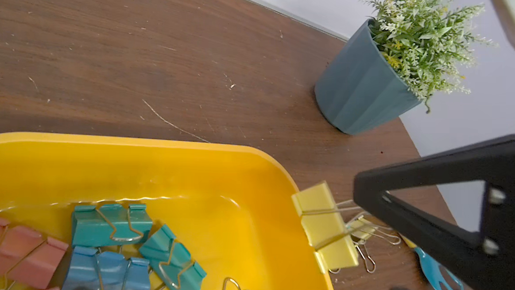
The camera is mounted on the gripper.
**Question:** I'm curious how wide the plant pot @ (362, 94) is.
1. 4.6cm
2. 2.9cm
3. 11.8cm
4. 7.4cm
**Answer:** 3. 11.8cm

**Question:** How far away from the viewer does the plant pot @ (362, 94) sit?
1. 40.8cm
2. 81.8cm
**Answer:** 1. 40.8cm

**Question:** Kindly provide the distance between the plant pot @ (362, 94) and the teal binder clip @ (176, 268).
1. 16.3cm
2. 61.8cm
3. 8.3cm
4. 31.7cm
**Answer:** 4. 31.7cm

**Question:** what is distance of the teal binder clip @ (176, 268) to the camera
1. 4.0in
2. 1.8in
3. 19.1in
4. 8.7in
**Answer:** 4. 8.7in

